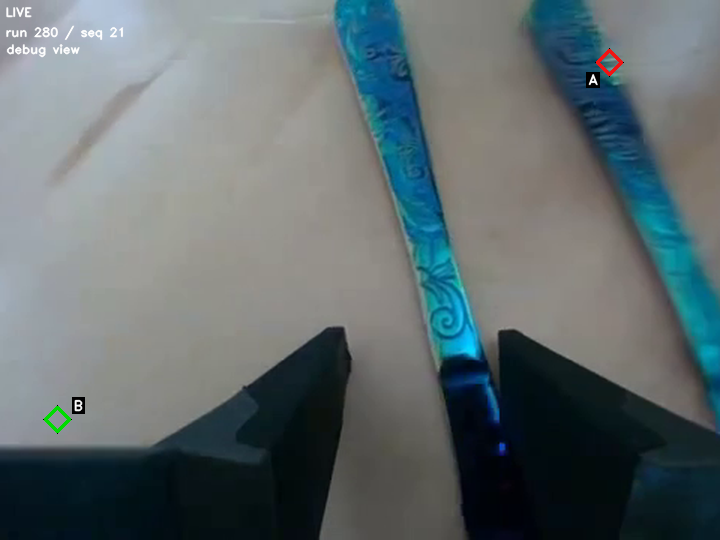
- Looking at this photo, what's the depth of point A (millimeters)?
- 127 mm
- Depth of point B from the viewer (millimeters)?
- 111 mm
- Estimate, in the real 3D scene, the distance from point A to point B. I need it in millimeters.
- 162 mm
